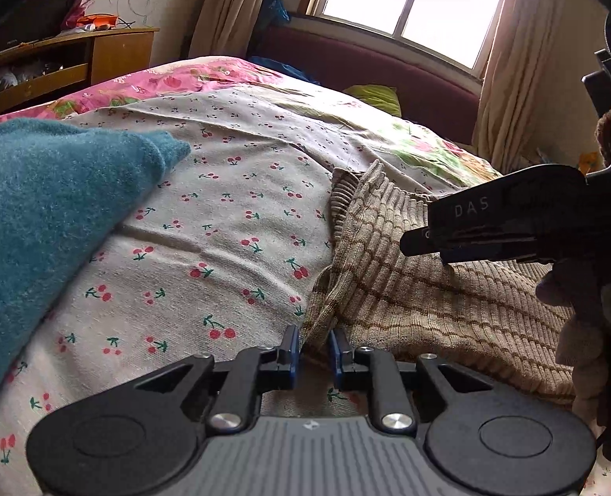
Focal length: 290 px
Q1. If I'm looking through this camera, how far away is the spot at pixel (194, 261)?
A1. approx. 7.0 inches

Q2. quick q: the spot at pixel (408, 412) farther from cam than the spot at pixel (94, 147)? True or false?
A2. false

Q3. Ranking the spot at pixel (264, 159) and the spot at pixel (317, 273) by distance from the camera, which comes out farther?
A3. the spot at pixel (264, 159)

